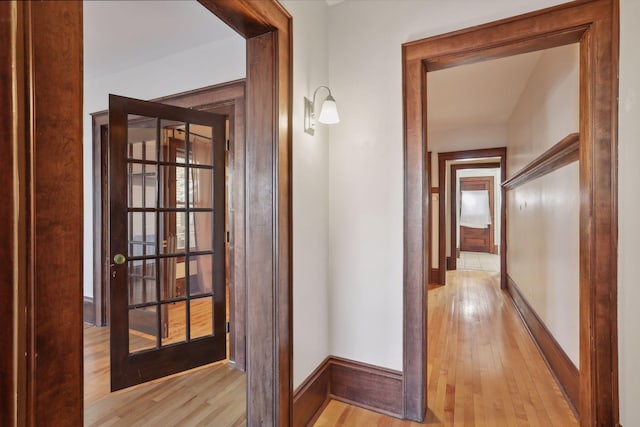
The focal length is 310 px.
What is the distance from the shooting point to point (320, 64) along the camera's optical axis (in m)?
2.04

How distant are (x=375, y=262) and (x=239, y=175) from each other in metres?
1.29

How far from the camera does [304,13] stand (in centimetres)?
186

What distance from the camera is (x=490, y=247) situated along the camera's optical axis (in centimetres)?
966

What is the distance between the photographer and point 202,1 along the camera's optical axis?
4.20ft

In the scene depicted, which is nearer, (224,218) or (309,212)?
(309,212)

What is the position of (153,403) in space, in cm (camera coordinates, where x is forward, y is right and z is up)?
(209, -111, -127)

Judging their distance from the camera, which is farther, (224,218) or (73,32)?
(224,218)

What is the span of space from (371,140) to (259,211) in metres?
0.88

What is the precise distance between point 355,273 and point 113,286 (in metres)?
1.73

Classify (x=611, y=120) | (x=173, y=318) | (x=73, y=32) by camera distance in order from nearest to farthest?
1. (x=73, y=32)
2. (x=611, y=120)
3. (x=173, y=318)

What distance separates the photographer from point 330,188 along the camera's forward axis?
2.13m

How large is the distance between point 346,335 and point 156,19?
266 cm

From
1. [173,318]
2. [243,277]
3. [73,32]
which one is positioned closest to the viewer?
[73,32]

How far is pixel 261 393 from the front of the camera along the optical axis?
5.28ft

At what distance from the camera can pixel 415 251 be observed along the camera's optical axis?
6.17ft

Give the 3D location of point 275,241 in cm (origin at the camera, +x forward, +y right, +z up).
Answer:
(158, -23, -14)

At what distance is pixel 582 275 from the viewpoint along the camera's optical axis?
164 centimetres

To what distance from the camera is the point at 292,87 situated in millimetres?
1690

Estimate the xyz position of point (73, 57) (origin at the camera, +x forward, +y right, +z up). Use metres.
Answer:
(0.80, -0.63, 0.40)

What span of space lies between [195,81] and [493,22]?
225 cm

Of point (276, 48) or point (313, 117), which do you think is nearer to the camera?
point (276, 48)

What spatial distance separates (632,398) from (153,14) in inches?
138
